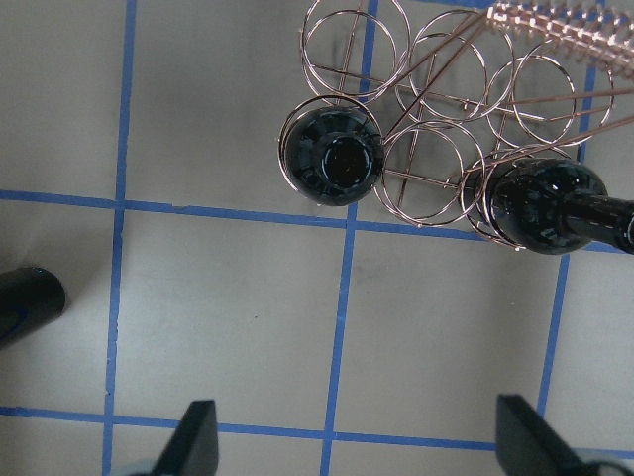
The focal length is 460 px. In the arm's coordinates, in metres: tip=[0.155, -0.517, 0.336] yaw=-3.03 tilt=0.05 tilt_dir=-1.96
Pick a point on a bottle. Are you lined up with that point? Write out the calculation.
Bottle: at (333, 159)
Going straight down, the gripper lands at: (325, 275)
Error right in the image ~ -0.003 m
Error up in the image ~ 0.094 m
Image right, in the arm's axes = (cos(yaw), sin(yaw)) = (cos(-3.03), sin(-3.03)) = (-0.994, -0.111)
Image up, in the arm's axes = (-sin(yaw), cos(yaw)) = (0.111, -0.994)
Move = error right * image right + error up * image up = -0.003 * (-0.994, -0.111) + 0.094 * (0.111, -0.994) = (0.013, -0.093) m
Goal = tip + move = (0.155, -0.517) + (0.013, -0.093) = (0.168, -0.610) m
Distance to move = sqrt(0.013**2 + (-0.093)**2) = 0.094 m
Lined up (within 0.02 m)? 0.094 >= 0.02, so no
